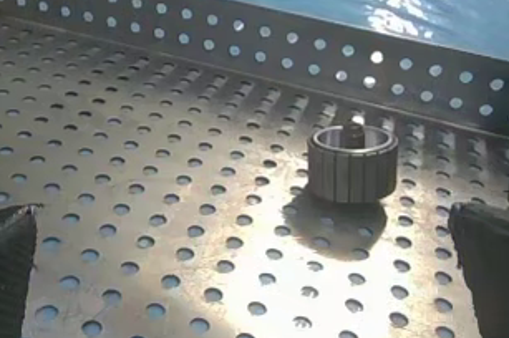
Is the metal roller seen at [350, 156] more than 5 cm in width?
No
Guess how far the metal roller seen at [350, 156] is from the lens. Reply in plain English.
The estimated depth of the metal roller seen at [350, 156] from the camera is 24.9 cm.
